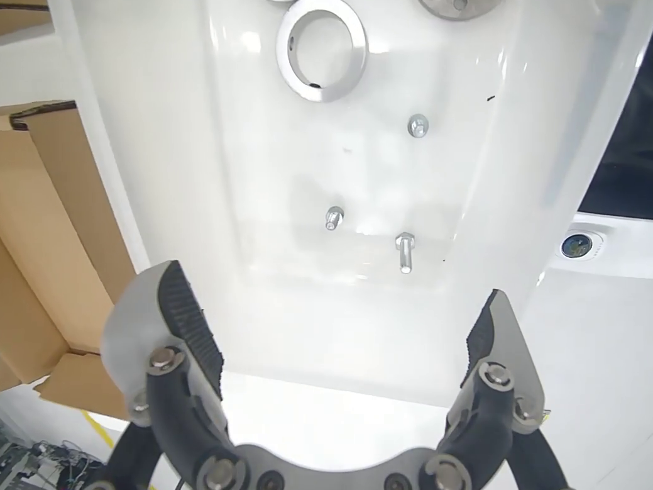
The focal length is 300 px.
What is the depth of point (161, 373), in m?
0.079
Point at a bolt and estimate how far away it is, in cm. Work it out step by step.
Location: (405, 251)
Edges: (405, 232), (405, 273)
Apparent size = 273 - 232 = 41 px
Real size ~ 3.2 cm
Depth = focal length * real size / apparent size = 300 * 3.2 / 41 = 23.4 cm
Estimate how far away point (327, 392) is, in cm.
35.7
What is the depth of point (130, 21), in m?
0.174
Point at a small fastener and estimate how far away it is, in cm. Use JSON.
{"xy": [418, 125], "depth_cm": 17.7}
